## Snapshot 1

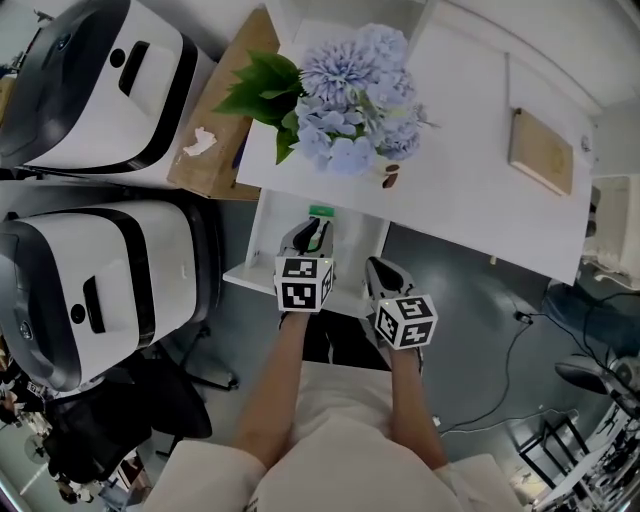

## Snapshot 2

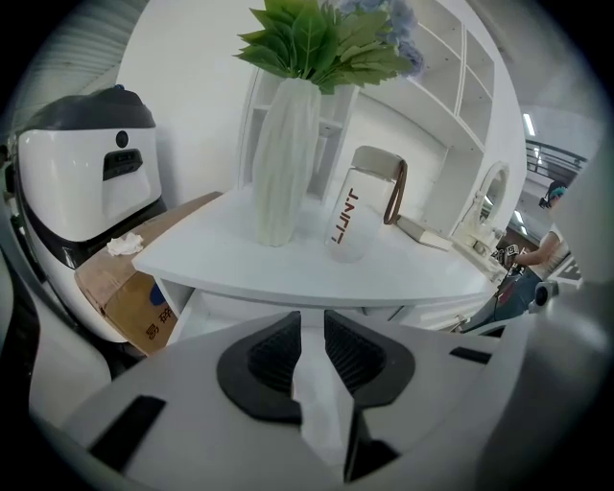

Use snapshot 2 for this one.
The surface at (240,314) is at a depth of 265mm.
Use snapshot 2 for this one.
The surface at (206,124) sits 440mm from the camera.
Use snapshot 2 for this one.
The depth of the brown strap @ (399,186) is 148mm.
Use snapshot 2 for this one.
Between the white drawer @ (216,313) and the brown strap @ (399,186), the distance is 391mm.
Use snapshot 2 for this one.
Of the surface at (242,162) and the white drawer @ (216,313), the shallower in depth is the white drawer @ (216,313).
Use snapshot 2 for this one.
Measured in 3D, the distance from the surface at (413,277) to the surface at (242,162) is 509mm.
